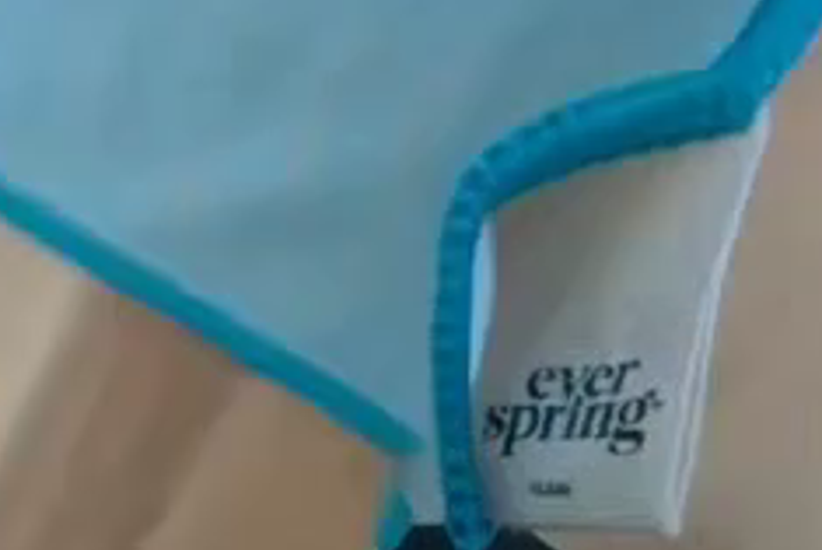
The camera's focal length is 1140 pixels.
Query: Would the gripper, opening to 40 mm, be wide enough for the small white tag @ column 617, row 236?
Result: Yep.
Query: Identify the direction, left or right, in which the small white tag must move to be horizontally centred in the picture.
Result: Left.
